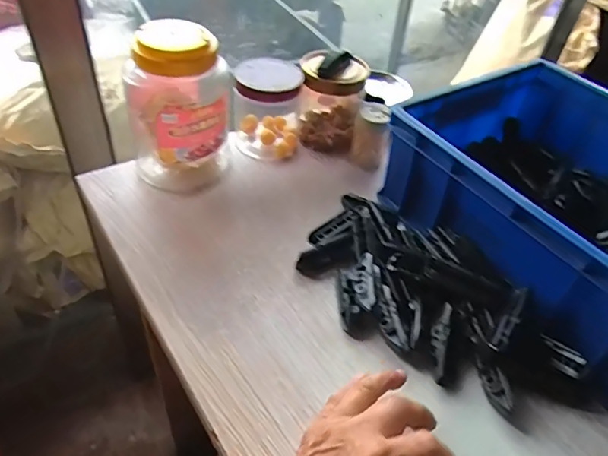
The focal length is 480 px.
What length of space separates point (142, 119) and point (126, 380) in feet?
2.60

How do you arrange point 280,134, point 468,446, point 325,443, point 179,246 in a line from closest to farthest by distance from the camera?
1. point 325,443
2. point 468,446
3. point 179,246
4. point 280,134

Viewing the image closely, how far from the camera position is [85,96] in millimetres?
758

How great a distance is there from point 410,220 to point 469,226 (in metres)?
0.08

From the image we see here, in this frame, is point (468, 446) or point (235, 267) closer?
point (468, 446)

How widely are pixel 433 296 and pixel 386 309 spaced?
0.165ft

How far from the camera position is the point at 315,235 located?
515 millimetres

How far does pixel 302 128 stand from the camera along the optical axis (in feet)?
2.18

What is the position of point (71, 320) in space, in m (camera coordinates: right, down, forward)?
(-0.593, 0.235, 1.232)

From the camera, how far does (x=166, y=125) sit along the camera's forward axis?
0.51 metres

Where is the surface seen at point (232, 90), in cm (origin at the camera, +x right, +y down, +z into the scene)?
(-8.9, -17.0, 59.8)

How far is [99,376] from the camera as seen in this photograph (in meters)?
1.14

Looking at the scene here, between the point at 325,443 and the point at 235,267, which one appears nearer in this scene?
the point at 325,443

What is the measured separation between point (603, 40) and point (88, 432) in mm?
2014

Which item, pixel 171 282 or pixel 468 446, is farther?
pixel 171 282

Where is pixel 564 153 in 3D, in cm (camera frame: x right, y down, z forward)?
(34.0, -9.7, 63.2)

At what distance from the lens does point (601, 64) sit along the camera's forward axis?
70.98 inches

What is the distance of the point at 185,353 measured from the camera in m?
0.42

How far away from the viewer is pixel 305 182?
1.987ft

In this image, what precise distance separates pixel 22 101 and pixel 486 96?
85.2 cm

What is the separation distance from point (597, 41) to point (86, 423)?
1969mm

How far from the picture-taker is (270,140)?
639 millimetres

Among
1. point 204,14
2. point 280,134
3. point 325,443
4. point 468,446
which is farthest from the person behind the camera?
point 204,14
